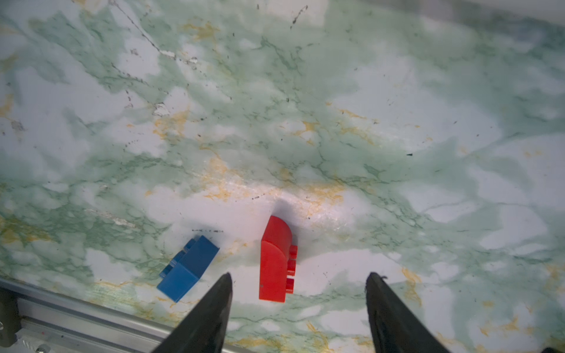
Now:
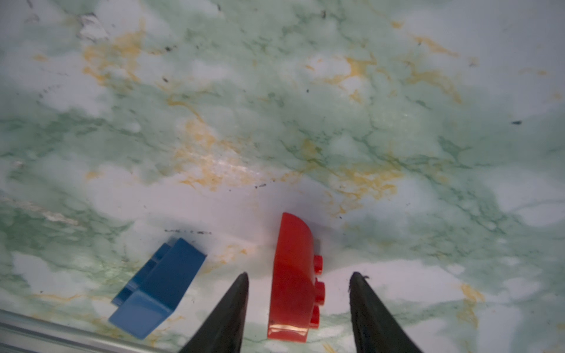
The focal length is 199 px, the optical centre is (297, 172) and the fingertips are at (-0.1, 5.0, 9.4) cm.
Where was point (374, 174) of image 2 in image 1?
[327, 189]
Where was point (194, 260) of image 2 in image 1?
[210, 251]
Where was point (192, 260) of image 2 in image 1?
[209, 252]
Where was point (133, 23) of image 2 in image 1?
[184, 106]
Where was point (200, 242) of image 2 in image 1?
[215, 238]
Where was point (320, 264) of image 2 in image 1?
[294, 250]
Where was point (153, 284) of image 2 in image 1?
[186, 262]
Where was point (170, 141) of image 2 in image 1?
[200, 170]
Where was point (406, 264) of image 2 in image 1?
[358, 252]
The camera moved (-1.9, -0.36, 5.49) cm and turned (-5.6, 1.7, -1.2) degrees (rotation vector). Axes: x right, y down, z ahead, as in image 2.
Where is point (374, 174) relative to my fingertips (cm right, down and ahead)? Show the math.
Same point in image 1: (327, 189)
Lens distortion: small
With the camera's turn undone = (327, 189) rotated by (5.6, -1.7, 1.2) degrees = (321, 170)
Parallax in x = 321 - 374 = -53 px
Pixels from centre = 321 - 297 = 24 px
Depth = (focal length · move right - pixels from centre · move ahead) / parallax = (199 · (-1.9) - 24 · 5.49) / (-53) = (-378.1 - 131.76) / (-53) = -509.86 / (-53) = 9.6 cm
Right of the camera = (x - centre x) · depth / focal length = (374 - 297) · 9.6 / 199 = 3.7 cm
Down from the camera = (y - centre y) · depth / focal length = (174 - 172) · 9.6 / 199 = 0.1 cm
From the fingertips = (right, down, depth) - fingertips = (3.7, 0.1, 9.6) - (-0.1, 5.0, 9.4) = (3.8, -4.9, 0.2) cm
Between the fingers? no
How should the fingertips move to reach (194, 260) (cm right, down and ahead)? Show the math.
Same point in image 1: (210, 251)
Lens distortion: small
With the camera's turn undone = (210, 251) rotated by (5.6, -1.7, 1.2) degrees = (204, 228)
Parallax in y = 228 - 260 = -32 px
Pixels from centre = 228 - 172 = 56 px
Depth = (focal length · move down - pixels from centre · move ahead) / parallax = (199 · (-0.36) - 56 · 5.49) / (-32) = (-71.64 - 307.44) / (-32) = -379.08 / (-32) = 11.8 cm
Right of the camera ≈ -6.2 cm
Down from the camera ≈ 4.9 cm
From the fingertips = (right, down, depth) - fingertips = (-6.2, 4.9, 11.8) - (-0.1, 5.0, 9.4) = (-6.1, -0.1, 2.4) cm
Between the fingers? no
